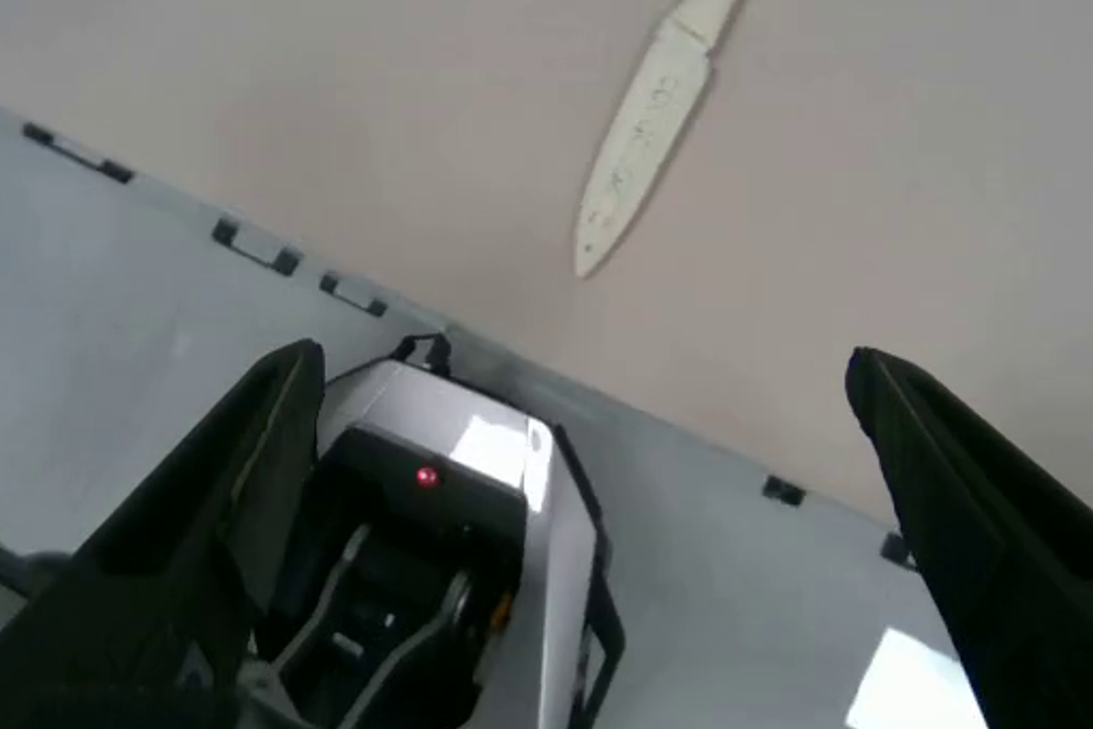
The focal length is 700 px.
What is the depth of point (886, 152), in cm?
25.5
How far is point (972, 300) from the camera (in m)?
0.245
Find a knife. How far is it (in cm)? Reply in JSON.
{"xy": [642, 146], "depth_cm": 26.9}
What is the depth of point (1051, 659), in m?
0.075
